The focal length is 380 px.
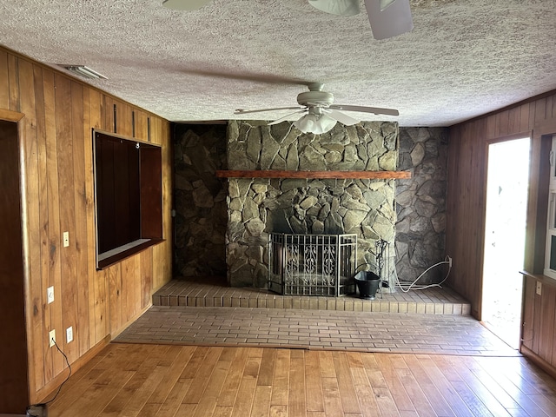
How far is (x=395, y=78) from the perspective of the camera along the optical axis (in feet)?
9.05

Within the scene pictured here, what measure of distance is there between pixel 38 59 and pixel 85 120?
77 cm

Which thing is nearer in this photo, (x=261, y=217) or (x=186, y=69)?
(x=186, y=69)

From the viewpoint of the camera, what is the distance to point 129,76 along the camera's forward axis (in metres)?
2.76

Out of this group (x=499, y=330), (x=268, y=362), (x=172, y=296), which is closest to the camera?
(x=268, y=362)

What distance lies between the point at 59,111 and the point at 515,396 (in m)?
3.96

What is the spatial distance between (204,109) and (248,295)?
90.3 inches

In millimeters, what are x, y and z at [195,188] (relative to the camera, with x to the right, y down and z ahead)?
(-1206, -297, 5477)

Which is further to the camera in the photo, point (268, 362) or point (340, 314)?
point (340, 314)

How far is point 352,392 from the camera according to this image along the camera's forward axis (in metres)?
2.78

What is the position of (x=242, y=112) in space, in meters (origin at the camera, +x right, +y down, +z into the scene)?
(-0.27, -0.73, 2.88)

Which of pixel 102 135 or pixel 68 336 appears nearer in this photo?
pixel 68 336

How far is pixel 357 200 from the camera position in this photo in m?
4.97

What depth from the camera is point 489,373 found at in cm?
307

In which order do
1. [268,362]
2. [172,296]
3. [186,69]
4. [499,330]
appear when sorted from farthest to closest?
1. [172,296]
2. [499,330]
3. [268,362]
4. [186,69]

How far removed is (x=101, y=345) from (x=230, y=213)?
221cm

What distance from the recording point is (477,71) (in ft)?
8.38

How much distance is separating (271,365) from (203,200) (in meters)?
2.89

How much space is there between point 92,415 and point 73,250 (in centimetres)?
123

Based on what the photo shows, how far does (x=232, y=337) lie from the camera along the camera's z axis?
374 centimetres

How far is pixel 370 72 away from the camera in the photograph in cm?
260

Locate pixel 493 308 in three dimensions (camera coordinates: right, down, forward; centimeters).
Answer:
(263, 122, 460)

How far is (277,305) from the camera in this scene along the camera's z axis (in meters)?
4.63
